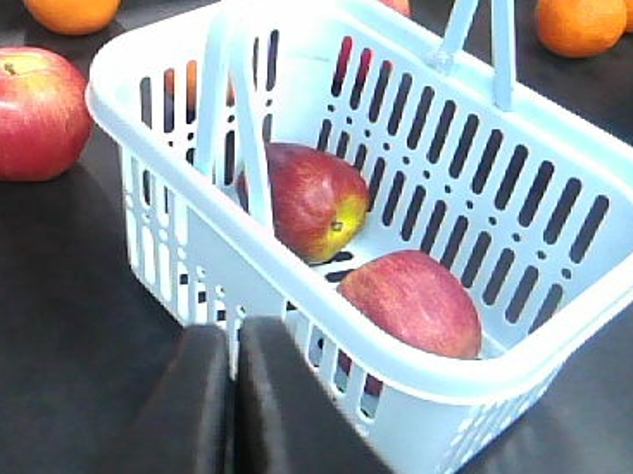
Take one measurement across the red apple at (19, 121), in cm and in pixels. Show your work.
True size ~ 9.1 cm
Endpoints: (19, 47), (19, 180)
Size in pixels = 180 - 47 = 133 px
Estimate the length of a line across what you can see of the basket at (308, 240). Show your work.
True size ~ 22.4 cm
Endpoints: (187, 323), (529, 90)
Size in pixels = sqrt((529 - 187)**2 + (323 - 90)**2) = 414 px
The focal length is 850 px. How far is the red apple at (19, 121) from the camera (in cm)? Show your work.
Distance = focal length * true size / size in pixels = 850 * 9.1 / 133 = 58.2 cm
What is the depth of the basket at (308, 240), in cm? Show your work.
Distance = focal length * true size / size in pixels = 850 * 22.4 / 414 = 46.0 cm
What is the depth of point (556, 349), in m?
0.333
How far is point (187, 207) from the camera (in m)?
0.419
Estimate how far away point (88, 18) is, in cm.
71.8
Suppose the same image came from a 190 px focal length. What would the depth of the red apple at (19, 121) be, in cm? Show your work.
Distance = focal length * true size / size in pixels = 190 * 9.1 / 133 = 13.0 cm
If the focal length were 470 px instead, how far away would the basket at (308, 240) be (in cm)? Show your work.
Distance = focal length * true size / size in pixels = 470 * 22.4 / 414 = 25.4 cm
